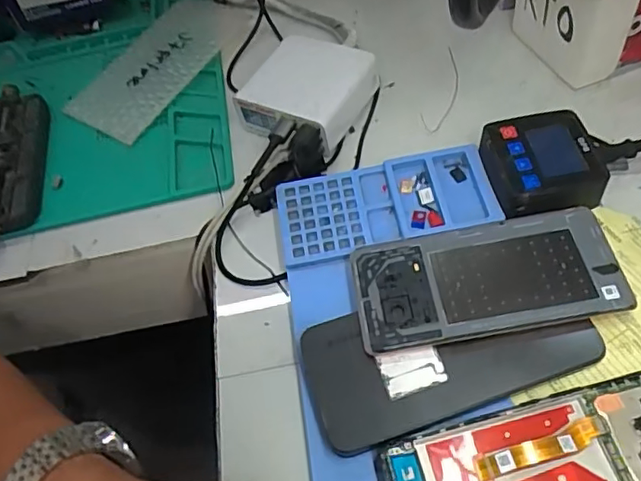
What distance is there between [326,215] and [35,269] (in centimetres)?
22.1

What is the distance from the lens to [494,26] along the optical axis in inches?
20.50

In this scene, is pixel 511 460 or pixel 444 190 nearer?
pixel 511 460

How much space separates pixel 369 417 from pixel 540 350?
0.341 ft

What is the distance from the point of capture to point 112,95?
0.515m

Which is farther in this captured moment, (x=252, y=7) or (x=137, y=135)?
(x=252, y=7)

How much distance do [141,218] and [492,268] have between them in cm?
26.6

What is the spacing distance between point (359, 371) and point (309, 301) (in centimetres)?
8.0

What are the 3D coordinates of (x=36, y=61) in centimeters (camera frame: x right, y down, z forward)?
(-28.1, -17.9, 57.9)

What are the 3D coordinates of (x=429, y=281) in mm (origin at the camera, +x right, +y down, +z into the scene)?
(68, 25, 352)

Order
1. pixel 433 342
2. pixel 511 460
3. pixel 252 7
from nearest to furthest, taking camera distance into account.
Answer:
1. pixel 511 460
2. pixel 433 342
3. pixel 252 7

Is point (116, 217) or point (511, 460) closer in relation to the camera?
point (511, 460)

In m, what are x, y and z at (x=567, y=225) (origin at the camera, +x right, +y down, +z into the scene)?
(0.159, -0.010, 0.361)

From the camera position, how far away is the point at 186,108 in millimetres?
504

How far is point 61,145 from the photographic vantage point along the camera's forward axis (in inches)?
19.77

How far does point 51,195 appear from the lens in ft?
1.553

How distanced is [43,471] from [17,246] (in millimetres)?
225

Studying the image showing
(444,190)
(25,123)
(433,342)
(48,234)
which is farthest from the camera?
(25,123)

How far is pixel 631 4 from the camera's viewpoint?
15.70 inches

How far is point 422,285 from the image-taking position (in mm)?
351

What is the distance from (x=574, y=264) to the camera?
34.6cm

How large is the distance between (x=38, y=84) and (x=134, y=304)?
0.246 meters

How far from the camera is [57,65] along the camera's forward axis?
0.572 metres
